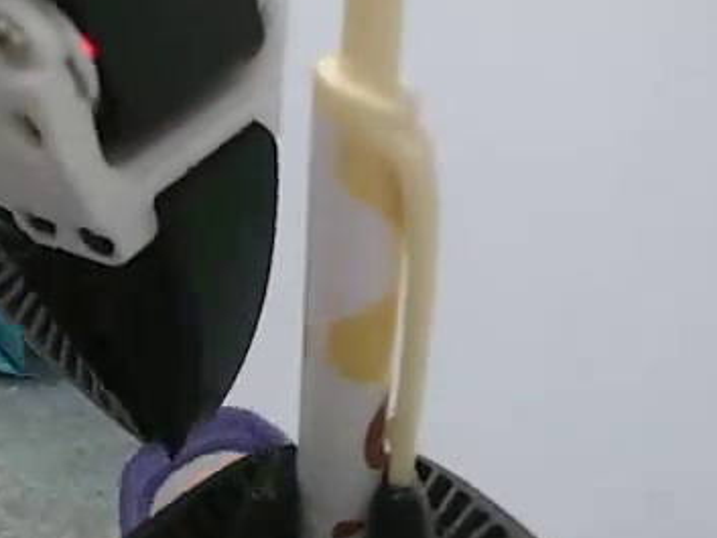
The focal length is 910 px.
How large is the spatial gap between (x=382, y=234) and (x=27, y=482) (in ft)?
1.392

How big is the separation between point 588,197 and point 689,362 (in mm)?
105

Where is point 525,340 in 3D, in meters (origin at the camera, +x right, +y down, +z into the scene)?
(0.097, 0.041, 0.529)

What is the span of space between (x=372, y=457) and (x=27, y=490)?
15.67 inches

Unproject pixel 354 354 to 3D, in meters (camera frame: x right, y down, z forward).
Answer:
(0.000, 0.010, 0.112)

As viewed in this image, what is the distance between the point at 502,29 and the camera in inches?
20.86

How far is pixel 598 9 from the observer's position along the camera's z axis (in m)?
0.500

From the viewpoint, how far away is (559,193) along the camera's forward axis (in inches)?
20.22

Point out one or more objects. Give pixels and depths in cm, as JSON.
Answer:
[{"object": "pen", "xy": [352, 311], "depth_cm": 11.0}]

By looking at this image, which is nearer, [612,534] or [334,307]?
[334,307]

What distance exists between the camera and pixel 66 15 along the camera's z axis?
0.136m

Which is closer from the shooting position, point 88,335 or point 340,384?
point 340,384

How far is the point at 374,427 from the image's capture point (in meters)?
0.116

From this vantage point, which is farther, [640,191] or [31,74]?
[640,191]

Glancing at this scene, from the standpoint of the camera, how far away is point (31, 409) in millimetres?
549

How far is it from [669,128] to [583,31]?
0.074 m

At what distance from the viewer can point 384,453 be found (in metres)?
0.119

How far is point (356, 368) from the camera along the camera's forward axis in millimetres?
113
